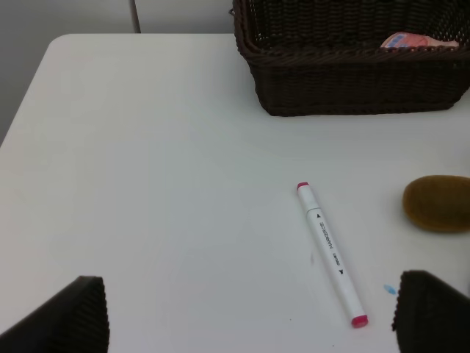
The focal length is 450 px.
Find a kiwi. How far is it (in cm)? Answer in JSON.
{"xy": [438, 202], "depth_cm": 42.9}
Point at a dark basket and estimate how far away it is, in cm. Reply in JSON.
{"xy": [352, 96], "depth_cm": 52.6}
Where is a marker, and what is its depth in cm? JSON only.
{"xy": [330, 254], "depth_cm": 40.4}
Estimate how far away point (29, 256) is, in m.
0.421
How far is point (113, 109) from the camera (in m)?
0.566
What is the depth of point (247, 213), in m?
0.453
